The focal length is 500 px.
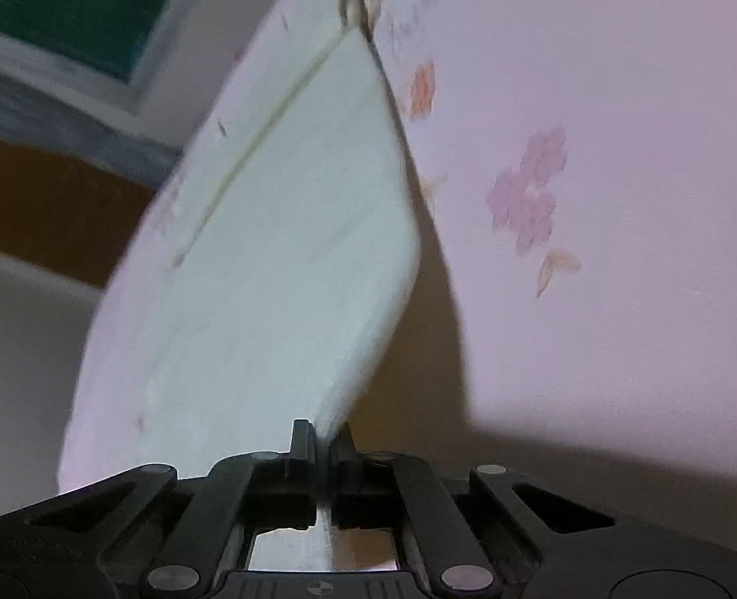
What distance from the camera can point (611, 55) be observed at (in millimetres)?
150

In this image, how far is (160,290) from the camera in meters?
0.588

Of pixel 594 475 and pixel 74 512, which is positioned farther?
pixel 594 475

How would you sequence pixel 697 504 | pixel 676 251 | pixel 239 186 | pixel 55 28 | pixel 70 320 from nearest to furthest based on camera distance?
1. pixel 697 504
2. pixel 676 251
3. pixel 239 186
4. pixel 55 28
5. pixel 70 320

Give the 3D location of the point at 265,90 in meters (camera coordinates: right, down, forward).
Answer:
(-0.109, -0.230, 0.506)

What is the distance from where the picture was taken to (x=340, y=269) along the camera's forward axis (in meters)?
0.251

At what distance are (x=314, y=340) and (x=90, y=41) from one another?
7.401 feet

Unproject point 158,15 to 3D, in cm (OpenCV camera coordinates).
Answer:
(-87.3, -124.3, 176.7)

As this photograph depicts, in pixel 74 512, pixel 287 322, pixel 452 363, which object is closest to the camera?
pixel 74 512

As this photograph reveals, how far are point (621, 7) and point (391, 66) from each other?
0.164 m

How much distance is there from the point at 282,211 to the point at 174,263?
10.94 inches

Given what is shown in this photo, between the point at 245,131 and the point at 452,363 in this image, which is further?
the point at 245,131

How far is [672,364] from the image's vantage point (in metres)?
0.109

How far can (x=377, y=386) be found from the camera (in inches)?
7.72

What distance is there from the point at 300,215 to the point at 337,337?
0.115m

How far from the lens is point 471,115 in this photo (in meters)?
0.206

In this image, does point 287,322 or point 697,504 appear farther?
point 287,322

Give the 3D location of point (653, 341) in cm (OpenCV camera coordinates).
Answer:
(7.5, 1.0, 11.6)

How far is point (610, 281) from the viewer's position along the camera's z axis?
13.2 centimetres

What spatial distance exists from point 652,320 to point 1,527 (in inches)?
5.83

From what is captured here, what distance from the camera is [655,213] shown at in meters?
0.125

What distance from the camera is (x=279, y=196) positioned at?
0.356 m

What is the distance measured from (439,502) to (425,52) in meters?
0.249
